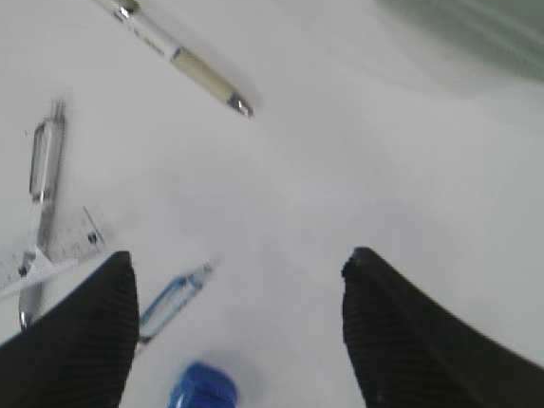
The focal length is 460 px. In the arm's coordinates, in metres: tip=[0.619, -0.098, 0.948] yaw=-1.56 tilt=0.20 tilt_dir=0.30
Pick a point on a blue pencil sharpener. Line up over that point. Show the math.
Blue pencil sharpener: at (203, 389)
Where the gripper would land: (248, 145)
Offset right in the picture ≈ -0.027 m
Offset up in the picture ≈ -0.143 m
Picture right, in the arm's axes = (cos(yaw), sin(yaw)) = (cos(-1.56), sin(-1.56)) = (0.011, -1.000)
Picture up, in the arm's axes = (-sin(yaw), cos(yaw)) = (1.000, 0.011)
Move = offset right * picture right + offset up * picture up = -0.027 * (0.011, -1.000) + (-0.143) * (1.000, 0.011) = (-0.143, 0.025) m
Target = tip + move = (0.619, -0.098) + (-0.143, 0.025) = (0.476, -0.073) m
Length of the move = sqrt((-0.143)^2 + 0.025^2) = 0.145 m
Lined up already (within 0.02 m)? 0.145 >= 0.02, so no
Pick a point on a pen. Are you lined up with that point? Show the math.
Pen: at (127, 12)
Where the gripper would land: (248, 145)
Offset right in the picture ≈ -0.067 m
Offset up in the picture ≈ 0.075 m
Picture right, in the arm's axes = (cos(yaw), sin(yaw)) = (cos(-1.56), sin(-1.56)) = (0.011, -1.000)
Picture up, in the arm's axes = (-sin(yaw), cos(yaw)) = (1.000, 0.011)
Move = offset right * picture right + offset up * picture up = -0.067 * (0.011, -1.000) + 0.075 * (1.000, 0.011) = (0.074, 0.068) m
Target = tip + move = (0.619, -0.098) + (0.074, 0.068) = (0.693, -0.030) m
Length of the move = sqrt(0.074^2 + 0.068^2) = 0.100 m
Lined up (within 0.02 m)? 0.100 >= 0.02, so no
